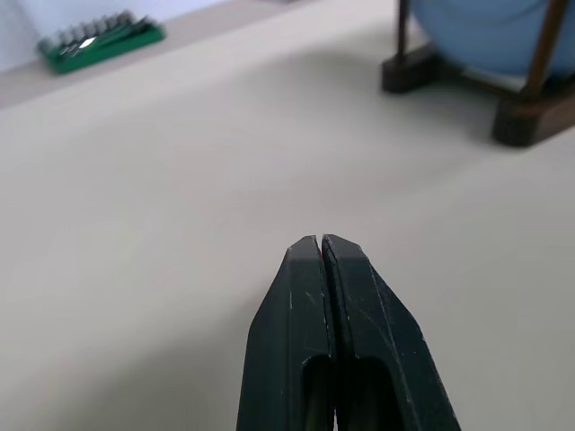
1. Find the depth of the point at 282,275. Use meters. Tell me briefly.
Depth: 0.074 metres.
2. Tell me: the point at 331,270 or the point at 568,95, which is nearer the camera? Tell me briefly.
Closer: the point at 331,270
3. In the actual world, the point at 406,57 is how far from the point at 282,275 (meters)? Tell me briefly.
Approximately 0.239 metres.
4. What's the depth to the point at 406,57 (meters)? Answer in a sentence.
It's about 0.256 metres away.
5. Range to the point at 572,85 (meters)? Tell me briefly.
Estimated at 0.197 metres.
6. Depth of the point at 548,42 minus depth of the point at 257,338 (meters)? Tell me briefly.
Something like 0.110 metres.
